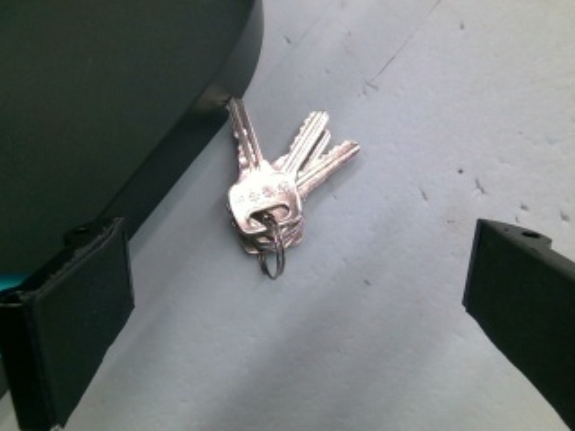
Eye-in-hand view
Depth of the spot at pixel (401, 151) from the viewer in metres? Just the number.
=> 0.151
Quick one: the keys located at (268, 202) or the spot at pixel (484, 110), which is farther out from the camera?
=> spot at pixel (484, 110)
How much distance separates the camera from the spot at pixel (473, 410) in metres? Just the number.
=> 0.132
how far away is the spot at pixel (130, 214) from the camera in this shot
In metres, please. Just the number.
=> 0.128
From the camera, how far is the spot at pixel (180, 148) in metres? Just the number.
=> 0.131
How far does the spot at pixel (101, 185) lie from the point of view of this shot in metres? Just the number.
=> 0.144
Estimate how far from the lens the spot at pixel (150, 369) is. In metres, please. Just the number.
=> 0.130
